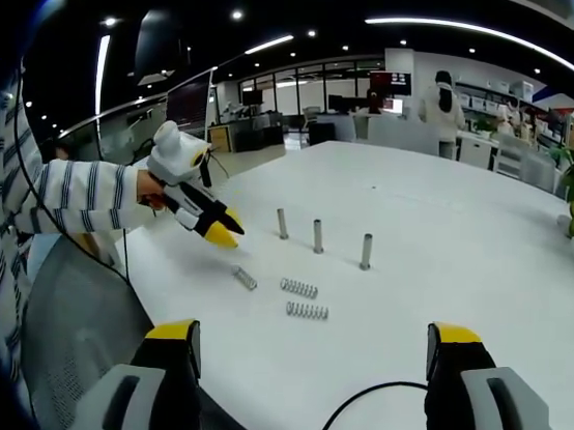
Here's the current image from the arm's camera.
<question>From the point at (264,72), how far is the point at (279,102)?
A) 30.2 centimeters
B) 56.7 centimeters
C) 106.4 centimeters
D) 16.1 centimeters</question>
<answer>C</answer>
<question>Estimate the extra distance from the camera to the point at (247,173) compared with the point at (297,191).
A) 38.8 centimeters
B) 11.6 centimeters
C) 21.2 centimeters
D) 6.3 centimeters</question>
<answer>C</answer>
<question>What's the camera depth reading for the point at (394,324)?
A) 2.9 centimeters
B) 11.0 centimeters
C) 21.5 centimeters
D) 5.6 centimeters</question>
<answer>C</answer>
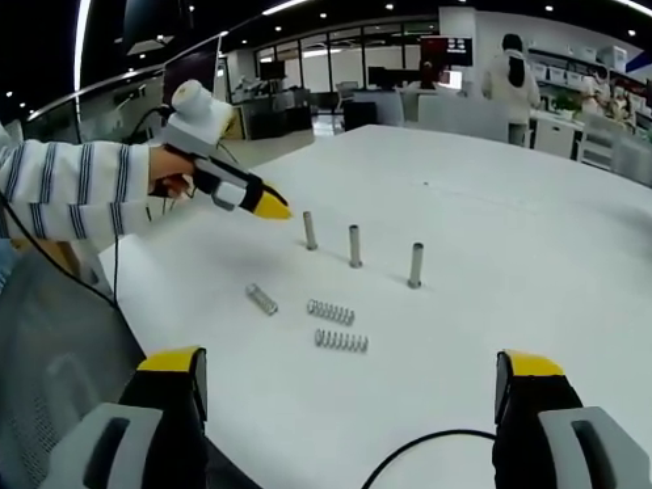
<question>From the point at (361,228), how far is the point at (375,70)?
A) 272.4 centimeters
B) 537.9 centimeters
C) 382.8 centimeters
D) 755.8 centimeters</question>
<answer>B</answer>
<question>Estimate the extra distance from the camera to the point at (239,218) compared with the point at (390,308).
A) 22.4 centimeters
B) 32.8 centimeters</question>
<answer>A</answer>
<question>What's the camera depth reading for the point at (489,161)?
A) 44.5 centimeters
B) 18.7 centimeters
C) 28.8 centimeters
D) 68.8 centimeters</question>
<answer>D</answer>
